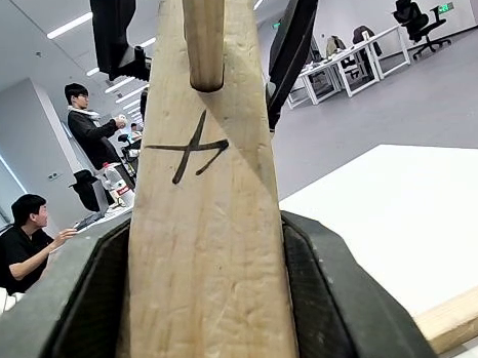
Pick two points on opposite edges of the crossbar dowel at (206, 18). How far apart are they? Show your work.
True span ≈ 1.0 cm
Edge pixels: (184, 18), (224, 18)
Span in pixels = 224 - 184 = 40 px
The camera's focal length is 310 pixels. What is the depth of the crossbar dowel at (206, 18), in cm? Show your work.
Distance from the camera = focal length * true span / span in pixels = 310 * 1.0 / 40 = 7.8 cm
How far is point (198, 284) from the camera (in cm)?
7.5
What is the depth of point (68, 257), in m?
0.066
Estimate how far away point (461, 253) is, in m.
0.381
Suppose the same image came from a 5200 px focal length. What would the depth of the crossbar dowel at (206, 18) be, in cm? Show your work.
Distance from the camera = focal length * true span / span in pixels = 5200 * 1.0 / 40 = 130.0 cm
